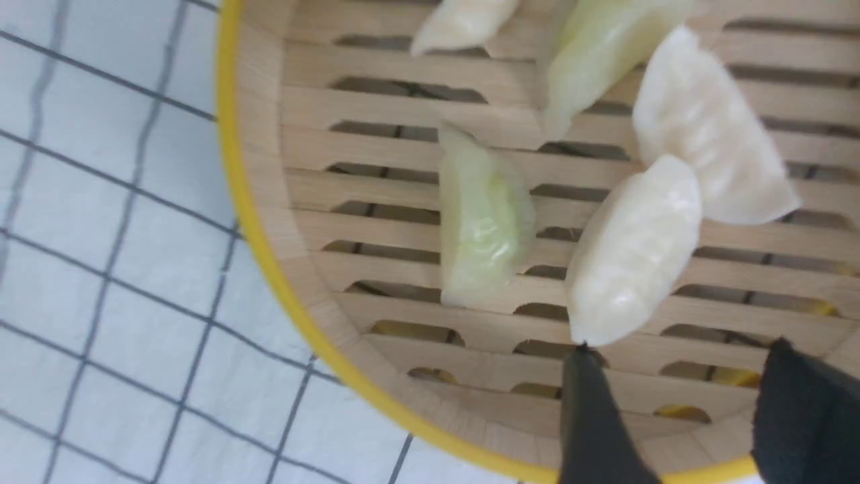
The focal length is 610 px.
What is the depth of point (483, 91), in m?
0.211
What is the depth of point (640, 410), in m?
0.215
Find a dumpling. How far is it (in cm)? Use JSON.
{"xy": [697, 123], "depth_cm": 18.4}
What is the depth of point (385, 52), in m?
0.212
